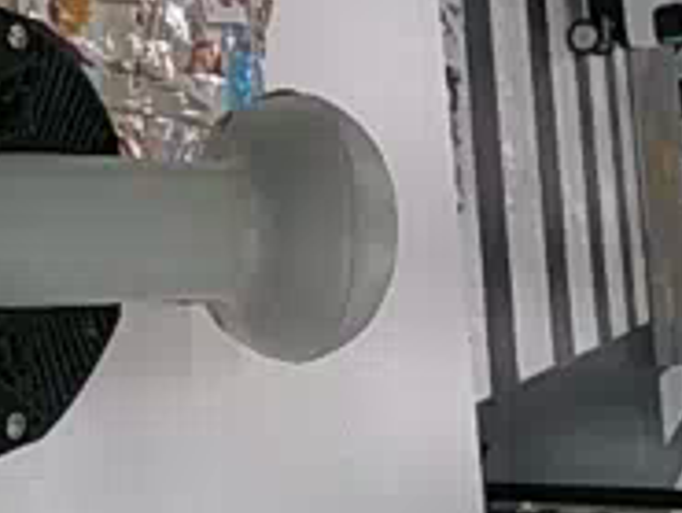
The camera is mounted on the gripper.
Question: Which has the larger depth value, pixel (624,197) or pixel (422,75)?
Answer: Pixel (624,197).

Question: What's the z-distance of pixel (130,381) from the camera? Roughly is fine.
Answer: ~0.3 m.

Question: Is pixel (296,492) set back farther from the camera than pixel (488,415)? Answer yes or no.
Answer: No.

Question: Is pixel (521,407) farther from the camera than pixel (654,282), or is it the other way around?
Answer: Pixel (654,282).

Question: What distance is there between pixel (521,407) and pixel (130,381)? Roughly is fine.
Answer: ~3.0 m.

